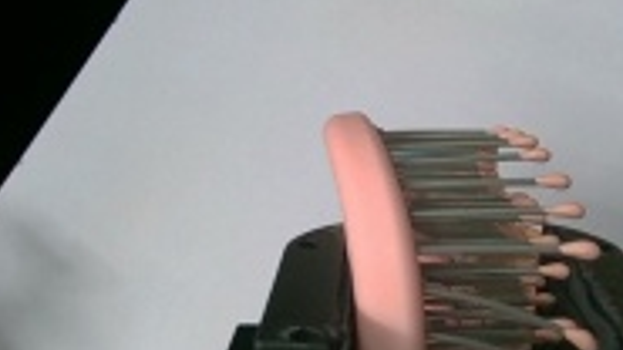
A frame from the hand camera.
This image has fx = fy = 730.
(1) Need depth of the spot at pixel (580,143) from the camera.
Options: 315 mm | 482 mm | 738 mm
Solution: 315 mm
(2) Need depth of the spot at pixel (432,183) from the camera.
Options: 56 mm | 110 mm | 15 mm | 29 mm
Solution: 110 mm
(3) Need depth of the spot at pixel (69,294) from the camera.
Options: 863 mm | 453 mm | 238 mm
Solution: 453 mm
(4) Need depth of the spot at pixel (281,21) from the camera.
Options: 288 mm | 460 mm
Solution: 460 mm
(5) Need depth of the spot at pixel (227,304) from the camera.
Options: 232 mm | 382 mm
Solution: 382 mm
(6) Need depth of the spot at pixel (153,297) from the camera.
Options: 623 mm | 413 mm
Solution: 413 mm
